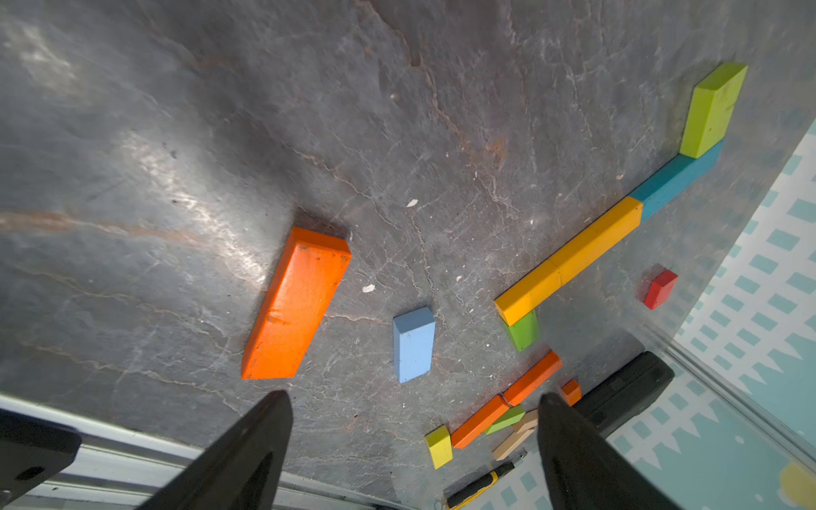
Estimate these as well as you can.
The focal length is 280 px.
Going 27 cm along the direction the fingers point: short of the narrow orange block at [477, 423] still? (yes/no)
no

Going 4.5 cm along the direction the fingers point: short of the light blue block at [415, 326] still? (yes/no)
yes

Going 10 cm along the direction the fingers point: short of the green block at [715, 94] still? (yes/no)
yes

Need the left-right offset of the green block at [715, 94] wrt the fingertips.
right by 22.1 cm

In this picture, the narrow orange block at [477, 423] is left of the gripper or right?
right

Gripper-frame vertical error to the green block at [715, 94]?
up by 8.8 cm

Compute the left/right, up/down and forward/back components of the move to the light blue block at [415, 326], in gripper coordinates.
right by 0.3 cm / down by 5.1 cm / forward by 9.5 cm

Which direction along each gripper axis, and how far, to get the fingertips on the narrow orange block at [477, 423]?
right by 8.8 cm / down by 28.2 cm / forward by 17.8 cm

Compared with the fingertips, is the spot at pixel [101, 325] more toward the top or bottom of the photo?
top

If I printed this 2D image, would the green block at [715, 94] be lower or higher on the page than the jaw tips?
higher

